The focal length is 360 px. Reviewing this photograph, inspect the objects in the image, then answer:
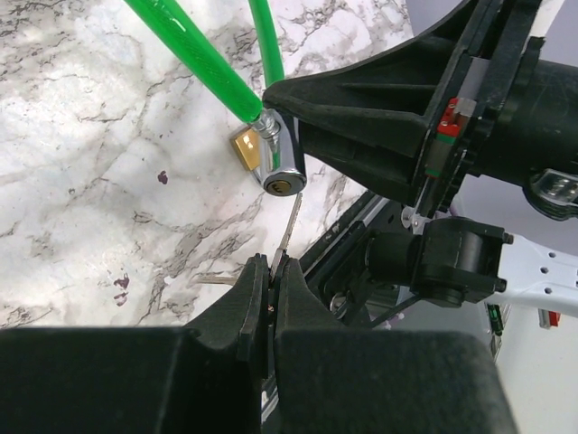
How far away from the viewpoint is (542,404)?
6.790 ft

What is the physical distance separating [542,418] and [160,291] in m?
2.57

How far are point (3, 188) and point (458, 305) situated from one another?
0.37m

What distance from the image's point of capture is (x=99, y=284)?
0.23 m

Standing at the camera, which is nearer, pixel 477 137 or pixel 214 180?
pixel 477 137

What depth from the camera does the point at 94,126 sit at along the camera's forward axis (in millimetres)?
227

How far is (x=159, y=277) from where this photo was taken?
26.1 centimetres

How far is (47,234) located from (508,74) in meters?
0.25

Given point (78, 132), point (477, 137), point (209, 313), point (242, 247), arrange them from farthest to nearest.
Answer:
1. point (242, 247)
2. point (78, 132)
3. point (477, 137)
4. point (209, 313)

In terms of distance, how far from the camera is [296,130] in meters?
0.17

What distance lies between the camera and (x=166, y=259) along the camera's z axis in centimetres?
26.4

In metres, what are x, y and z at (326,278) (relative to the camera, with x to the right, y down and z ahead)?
(0.038, 0.062, 0.387)

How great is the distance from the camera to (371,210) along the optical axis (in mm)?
450

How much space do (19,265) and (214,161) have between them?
14.9 cm

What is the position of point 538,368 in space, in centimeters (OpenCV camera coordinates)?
(156.9, 93.4, 222.5)

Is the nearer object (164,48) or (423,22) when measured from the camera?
(164,48)

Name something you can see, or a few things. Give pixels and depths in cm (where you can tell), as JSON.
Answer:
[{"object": "green cable", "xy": [194, 54]}, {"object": "key", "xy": [292, 221]}, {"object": "chrome lock cylinder", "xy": [282, 164], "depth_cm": 16.1}]

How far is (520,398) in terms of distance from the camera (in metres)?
2.13
